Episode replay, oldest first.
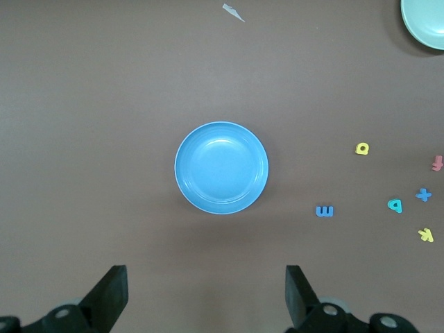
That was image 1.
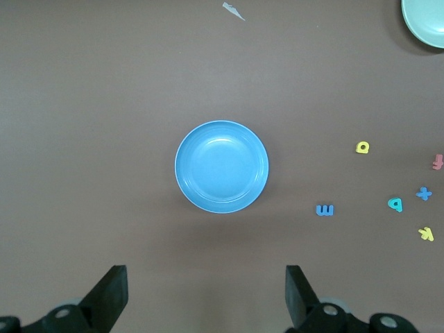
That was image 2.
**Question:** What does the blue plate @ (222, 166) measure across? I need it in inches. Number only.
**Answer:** 7.8

